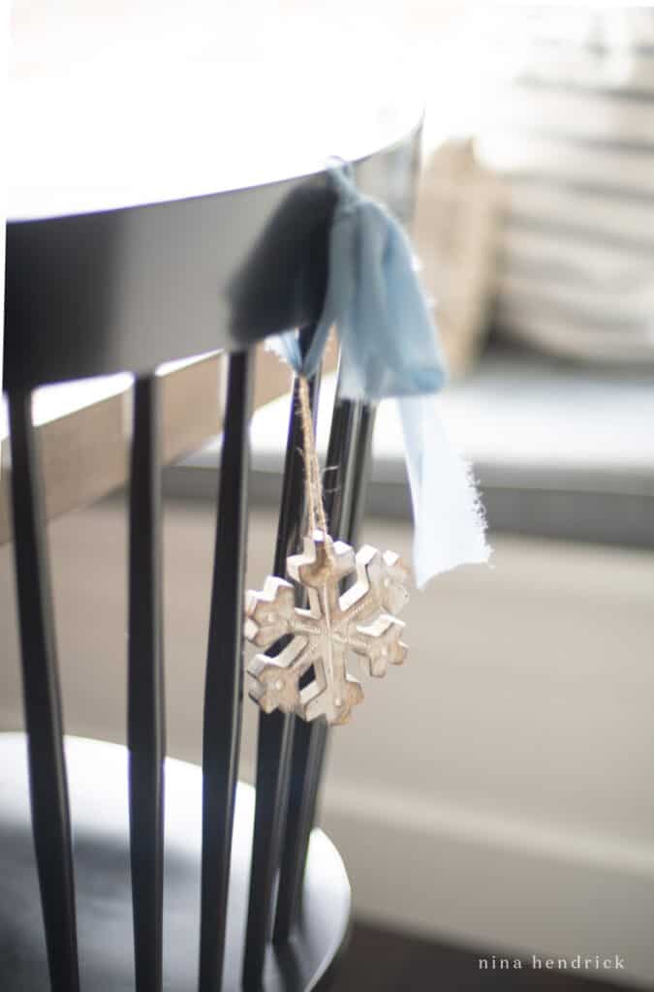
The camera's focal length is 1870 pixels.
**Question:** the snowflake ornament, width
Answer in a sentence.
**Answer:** It measures about 93 mm.

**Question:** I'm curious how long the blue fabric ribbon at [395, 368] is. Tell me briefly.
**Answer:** Approximately 215 mm.

